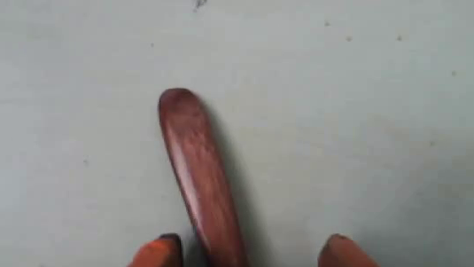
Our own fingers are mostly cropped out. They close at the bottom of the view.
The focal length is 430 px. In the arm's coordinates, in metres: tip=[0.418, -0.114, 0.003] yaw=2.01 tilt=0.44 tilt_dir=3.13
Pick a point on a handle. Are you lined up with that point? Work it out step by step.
Handle: at (205, 188)
Spot straight below the gripper: (255, 263)
Error right in the picture ≈ -0.014 m
Error up in the picture ≈ 0.021 m
Picture right, in the arm's axes = (cos(yaw), sin(yaw)) = (cos(2.01), sin(2.01)) = (-0.425, 0.905)
Picture up, in the arm's axes = (-sin(yaw), cos(yaw)) = (-0.905, -0.425)
Move = error right × picture right + error up × picture up = -0.014 × (-0.425, 0.905) + 0.021 × (-0.905, -0.425) = (-0.013, -0.022) m
New position = tip + move = (0.418, -0.114) + (-0.013, -0.022) = (0.405, -0.136) m
Distance to move = √((-0.013)² + (-0.022)²) = 0.026 m
Lined up (within 0.02 m)? 0.026 ≥ 0.02, so no
